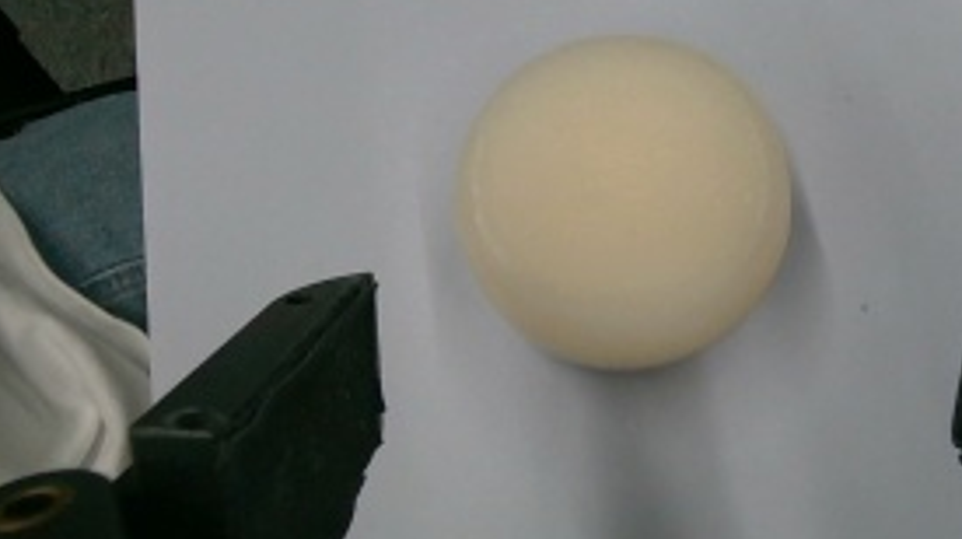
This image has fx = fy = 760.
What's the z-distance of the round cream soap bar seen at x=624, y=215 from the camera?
Approximately 138 millimeters.
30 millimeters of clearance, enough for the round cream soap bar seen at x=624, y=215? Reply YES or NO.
NO
